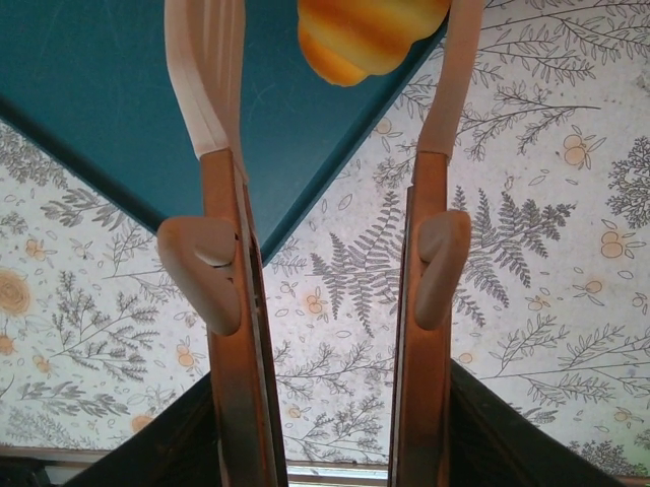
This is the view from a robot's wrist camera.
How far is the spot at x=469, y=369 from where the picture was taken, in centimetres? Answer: 26.4 cm
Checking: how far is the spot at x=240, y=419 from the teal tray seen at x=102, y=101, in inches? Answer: 9.4 in
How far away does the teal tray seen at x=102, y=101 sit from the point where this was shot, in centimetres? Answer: 24.2 cm
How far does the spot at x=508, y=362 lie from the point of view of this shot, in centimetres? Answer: 25.8 cm
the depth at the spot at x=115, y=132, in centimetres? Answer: 24.7 cm
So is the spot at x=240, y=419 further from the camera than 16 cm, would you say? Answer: nope
